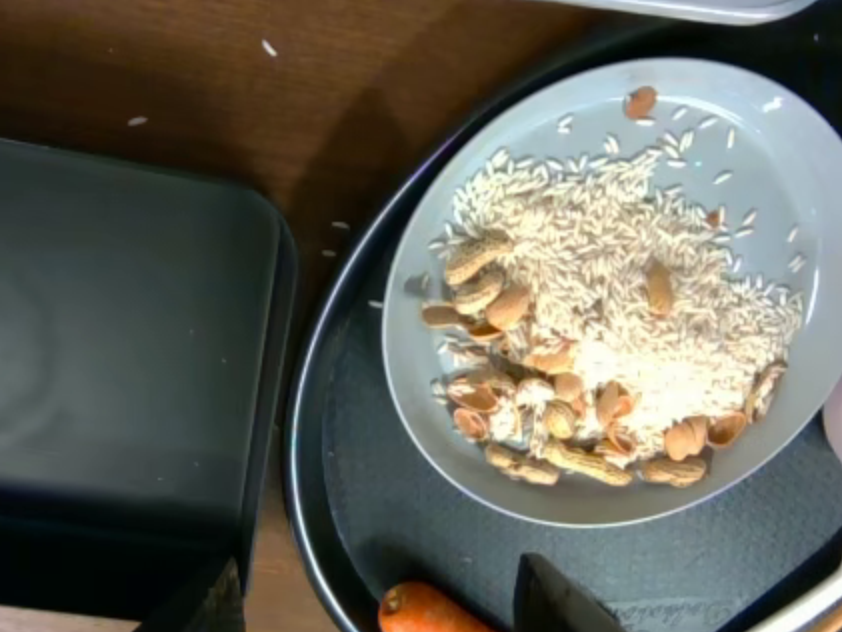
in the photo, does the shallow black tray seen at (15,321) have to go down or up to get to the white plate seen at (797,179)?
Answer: Up
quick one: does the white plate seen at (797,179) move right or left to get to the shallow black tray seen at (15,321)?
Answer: Left
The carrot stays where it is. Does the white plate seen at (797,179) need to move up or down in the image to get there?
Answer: Down
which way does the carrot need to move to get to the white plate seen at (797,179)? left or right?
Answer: Right
